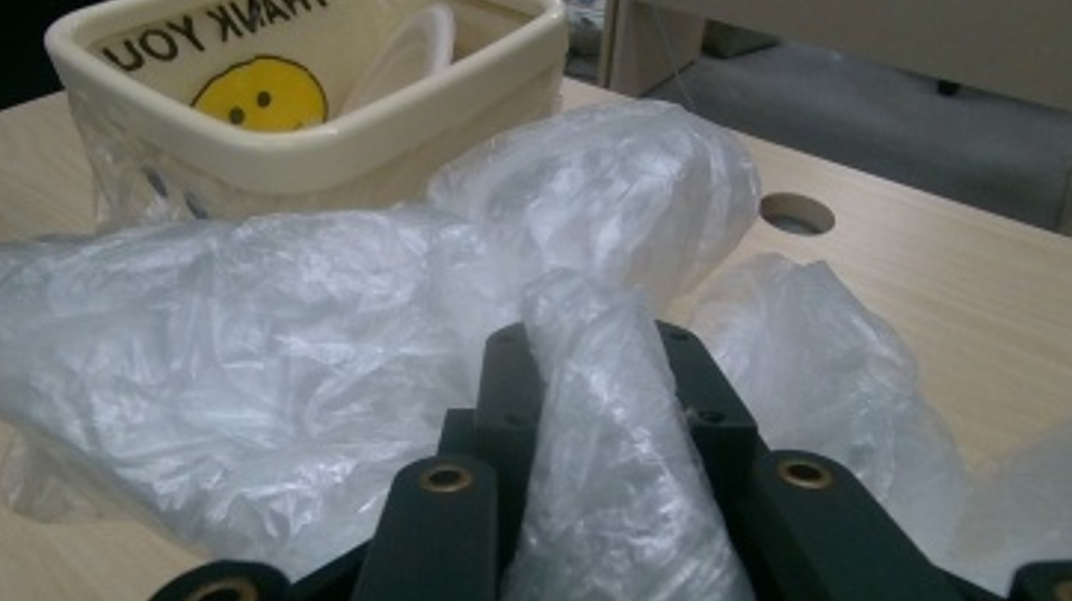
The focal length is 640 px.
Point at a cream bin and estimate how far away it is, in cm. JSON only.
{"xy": [330, 93], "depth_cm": 35.7}
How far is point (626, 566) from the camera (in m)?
0.069
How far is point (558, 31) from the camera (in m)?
0.251
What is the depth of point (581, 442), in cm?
7.8
